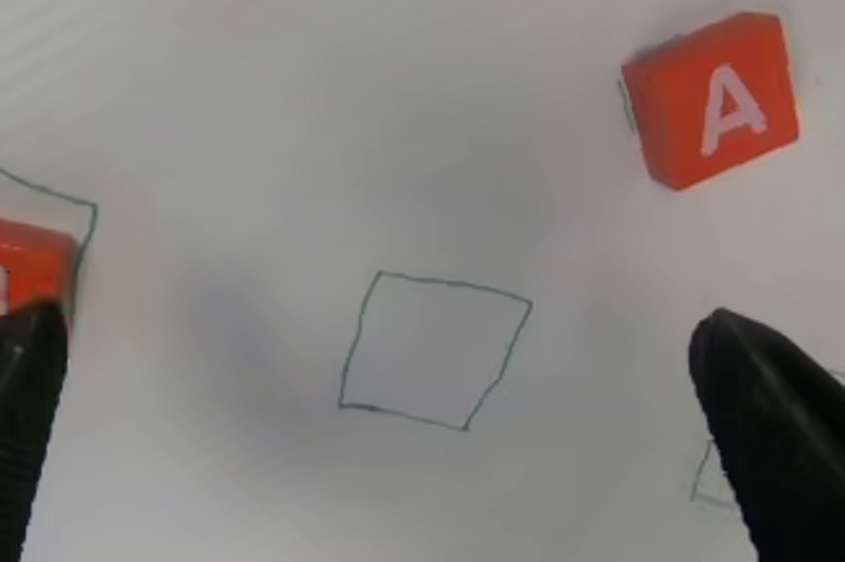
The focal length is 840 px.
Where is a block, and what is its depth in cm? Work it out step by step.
Position in the image: (713, 102)
Endpoints: (691, 35), (739, 162)
Size in pixels = √((739 − 691)² + (162 − 35)²) = 136 px
True size ≈ 3.0 cm
Depth = focal length × true size / size in pixels = 840 × 3.0 / 136 = 18.5 cm
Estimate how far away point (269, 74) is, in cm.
19.0
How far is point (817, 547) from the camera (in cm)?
9.0
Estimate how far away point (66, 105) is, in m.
0.19
